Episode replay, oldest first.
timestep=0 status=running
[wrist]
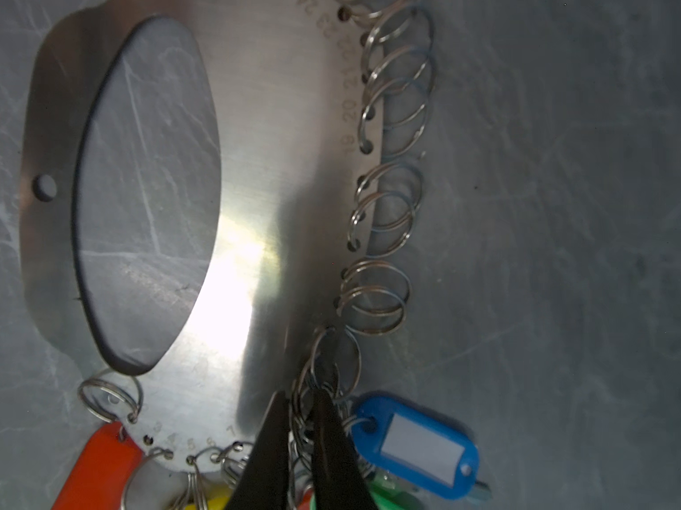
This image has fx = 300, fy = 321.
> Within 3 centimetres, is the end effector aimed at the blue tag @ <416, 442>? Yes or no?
no
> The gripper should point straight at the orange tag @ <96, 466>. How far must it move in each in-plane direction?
Roughly 7.2 centimetres left and 3.0 centimetres down.
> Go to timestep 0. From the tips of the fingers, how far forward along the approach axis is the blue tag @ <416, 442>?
About 0.6 centimetres along the axis.
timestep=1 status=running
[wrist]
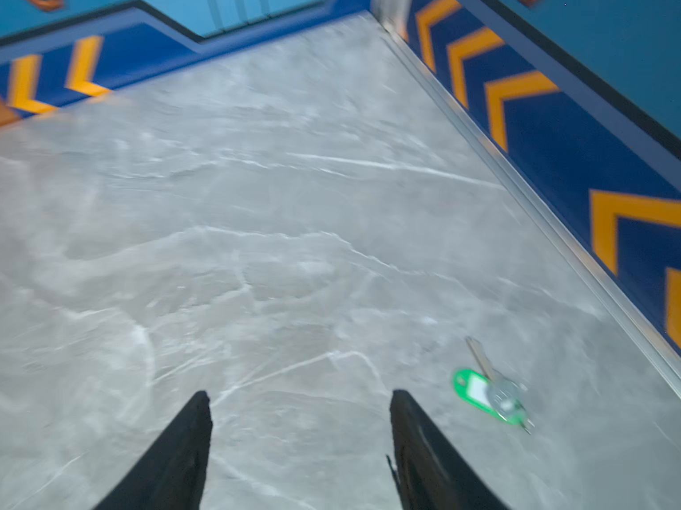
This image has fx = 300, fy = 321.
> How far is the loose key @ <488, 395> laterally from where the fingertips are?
14.2 centimetres right.
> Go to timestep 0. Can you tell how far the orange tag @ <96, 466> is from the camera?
It's about 10.7 centimetres away.
